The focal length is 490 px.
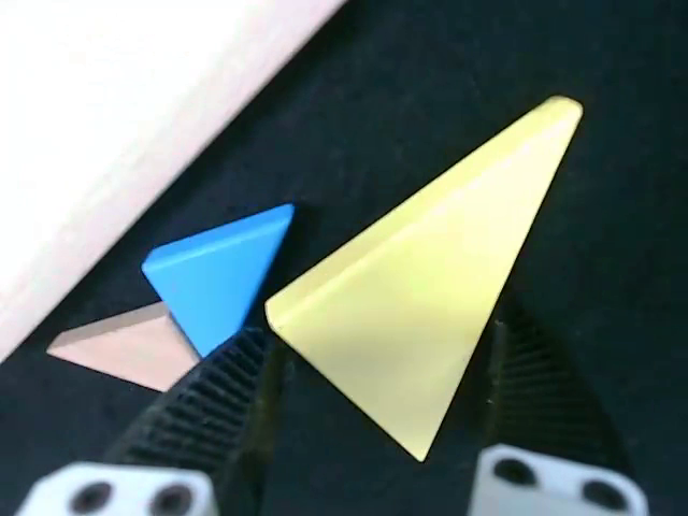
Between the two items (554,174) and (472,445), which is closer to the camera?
(554,174)

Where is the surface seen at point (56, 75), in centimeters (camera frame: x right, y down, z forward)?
(-5.1, -3.2, 8.8)

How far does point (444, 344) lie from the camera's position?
112 mm

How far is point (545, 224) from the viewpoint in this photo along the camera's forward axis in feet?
0.33

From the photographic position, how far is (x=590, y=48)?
84mm

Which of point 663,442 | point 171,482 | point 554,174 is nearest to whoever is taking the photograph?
point 171,482

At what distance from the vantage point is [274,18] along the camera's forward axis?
3.17 inches

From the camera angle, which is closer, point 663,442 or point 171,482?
point 171,482

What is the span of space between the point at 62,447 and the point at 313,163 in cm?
11.5

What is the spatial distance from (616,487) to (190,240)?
8.8 cm

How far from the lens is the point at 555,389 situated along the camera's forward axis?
0.09 meters

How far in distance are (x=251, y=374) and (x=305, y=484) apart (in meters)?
0.07

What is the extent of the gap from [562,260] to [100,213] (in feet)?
0.32

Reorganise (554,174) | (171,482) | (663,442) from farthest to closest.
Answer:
(663,442)
(554,174)
(171,482)

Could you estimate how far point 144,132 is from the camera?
9.2cm

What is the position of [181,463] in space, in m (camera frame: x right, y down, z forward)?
(-0.026, 0.035, 0.081)

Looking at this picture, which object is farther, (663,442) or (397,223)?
(663,442)

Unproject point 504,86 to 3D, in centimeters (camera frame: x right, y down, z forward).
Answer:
(3.0, -2.9, 8.8)

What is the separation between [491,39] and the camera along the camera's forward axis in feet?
0.28

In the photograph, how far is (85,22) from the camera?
8.4 centimetres

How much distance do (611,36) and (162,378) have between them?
0.12m

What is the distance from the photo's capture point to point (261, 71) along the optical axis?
84 mm

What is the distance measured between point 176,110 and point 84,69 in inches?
0.69
